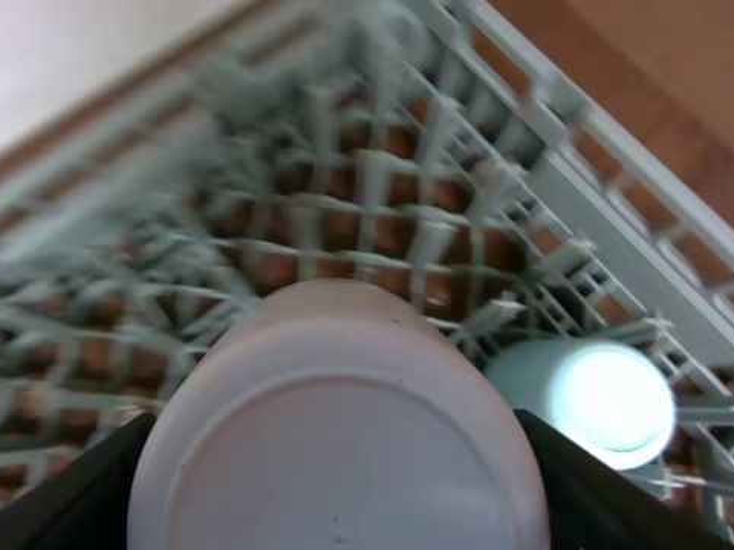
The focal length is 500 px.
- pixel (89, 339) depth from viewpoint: 31.7 cm
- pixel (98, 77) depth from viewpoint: 28.5 cm
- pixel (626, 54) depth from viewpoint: 40.7 cm
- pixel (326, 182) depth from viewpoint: 35.1 cm
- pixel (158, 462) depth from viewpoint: 6.6 cm
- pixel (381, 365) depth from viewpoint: 6.9 cm
